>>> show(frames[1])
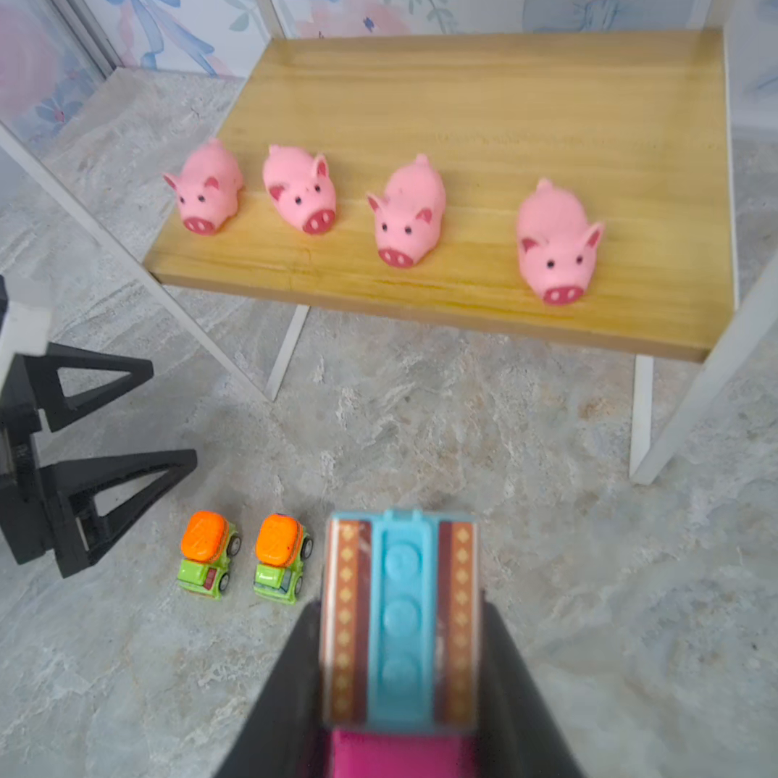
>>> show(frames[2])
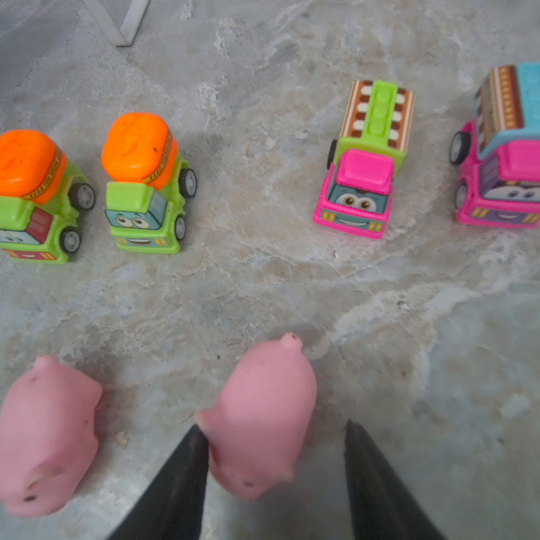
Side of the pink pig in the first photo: right.
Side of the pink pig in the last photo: left.
